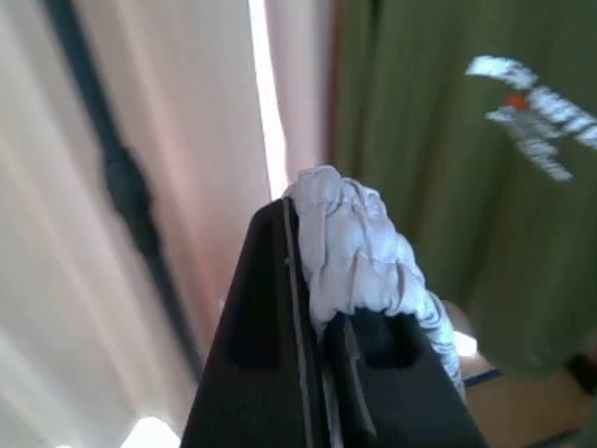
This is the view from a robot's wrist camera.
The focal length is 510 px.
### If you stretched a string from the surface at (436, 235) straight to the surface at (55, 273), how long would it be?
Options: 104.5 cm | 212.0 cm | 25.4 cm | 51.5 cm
51.5 cm

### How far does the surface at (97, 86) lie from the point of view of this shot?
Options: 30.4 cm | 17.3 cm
30.4 cm

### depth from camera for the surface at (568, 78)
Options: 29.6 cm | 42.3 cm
42.3 cm

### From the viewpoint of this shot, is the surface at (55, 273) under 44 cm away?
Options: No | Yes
No

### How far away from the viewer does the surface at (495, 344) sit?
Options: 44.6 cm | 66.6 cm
66.6 cm

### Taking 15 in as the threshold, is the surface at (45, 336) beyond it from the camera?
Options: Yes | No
Yes

